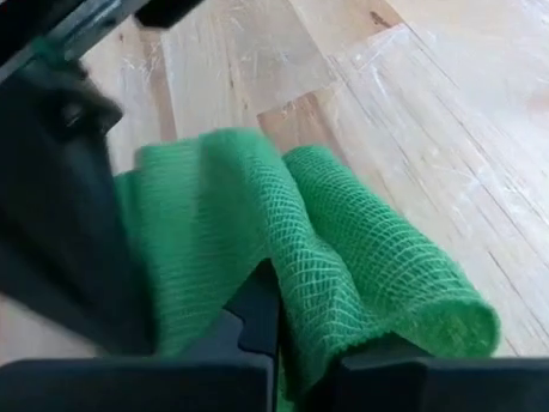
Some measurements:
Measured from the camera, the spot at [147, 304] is 122 mm away.
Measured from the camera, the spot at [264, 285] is 87 mm away.
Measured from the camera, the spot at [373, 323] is 71 mm away.
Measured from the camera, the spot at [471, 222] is 137 mm away.
